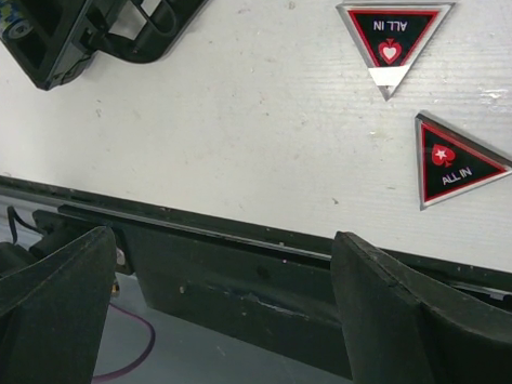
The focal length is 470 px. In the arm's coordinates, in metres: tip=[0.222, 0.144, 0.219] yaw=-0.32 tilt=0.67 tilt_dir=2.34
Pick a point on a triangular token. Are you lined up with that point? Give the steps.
Triangular token: at (392, 26)
Where the gripper would land if lowered vertically: (416, 58)
Offset right in the picture: about -0.019 m
Offset up in the picture: about 0.017 m
Picture right, in the arm's axes = (cos(yaw), sin(yaw)) = (cos(-0.32), sin(-0.32)) = (0.949, -0.315)
Picture up, in the arm's axes = (-sin(yaw), cos(yaw)) = (0.315, 0.949)
Move = offset right * picture right + offset up * picture up = -0.019 * (0.949, -0.315) + 0.017 * (0.315, 0.949) = (-0.013, 0.022) m
Target = tip + move = (0.222, 0.144) + (-0.013, 0.022) = (0.209, 0.166) m
Distance to move = sqrt((-0.013)^2 + 0.022^2) = 0.026 m
Lined up (within 0.02 m)? 0.026 >= 0.02, so no
